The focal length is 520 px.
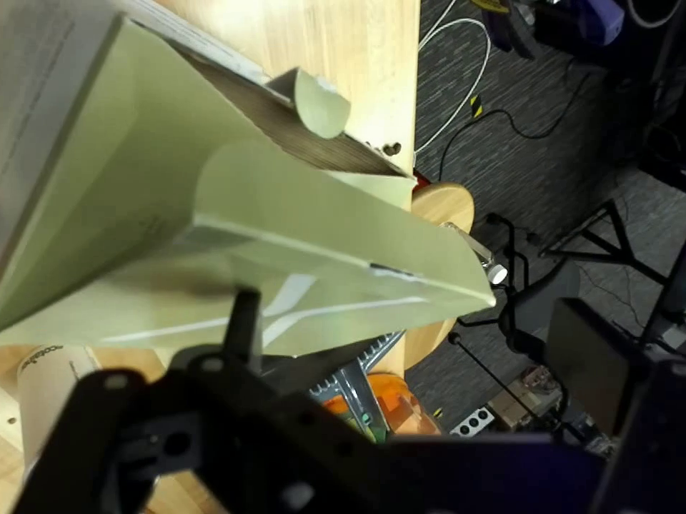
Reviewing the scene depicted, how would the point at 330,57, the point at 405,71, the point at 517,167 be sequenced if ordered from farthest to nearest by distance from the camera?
1. the point at 517,167
2. the point at 405,71
3. the point at 330,57

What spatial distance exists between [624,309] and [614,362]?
4.481m

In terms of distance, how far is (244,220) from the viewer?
0.389 feet

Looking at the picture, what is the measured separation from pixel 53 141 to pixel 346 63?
27.3cm

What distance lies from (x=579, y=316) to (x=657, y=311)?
3.052 m

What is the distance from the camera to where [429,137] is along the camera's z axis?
78.43 inches

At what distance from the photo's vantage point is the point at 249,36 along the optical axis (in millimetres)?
327

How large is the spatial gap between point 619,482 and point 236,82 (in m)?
0.145

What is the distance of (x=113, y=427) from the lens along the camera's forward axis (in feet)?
0.293

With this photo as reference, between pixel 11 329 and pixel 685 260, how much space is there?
2.782m

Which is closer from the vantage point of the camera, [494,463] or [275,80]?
[494,463]

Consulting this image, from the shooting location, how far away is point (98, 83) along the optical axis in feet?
0.454

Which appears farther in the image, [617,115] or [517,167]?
[617,115]

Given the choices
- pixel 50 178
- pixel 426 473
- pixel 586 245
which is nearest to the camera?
pixel 426 473

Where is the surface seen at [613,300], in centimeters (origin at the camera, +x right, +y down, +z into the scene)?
(190.6, 30.6, 383.8)

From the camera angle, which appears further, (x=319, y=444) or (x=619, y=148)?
(x=619, y=148)

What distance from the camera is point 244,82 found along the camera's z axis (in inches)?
6.61

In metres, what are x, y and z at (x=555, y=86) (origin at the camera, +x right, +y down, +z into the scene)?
(0.900, -0.726, 2.291)

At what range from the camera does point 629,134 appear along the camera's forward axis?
9.730 feet

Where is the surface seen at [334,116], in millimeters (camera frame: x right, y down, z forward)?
(-4, -53, 196)

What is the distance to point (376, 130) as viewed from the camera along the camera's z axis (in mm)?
438

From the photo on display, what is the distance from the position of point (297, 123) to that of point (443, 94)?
1.826 meters

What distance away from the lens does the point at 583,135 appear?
8.795ft
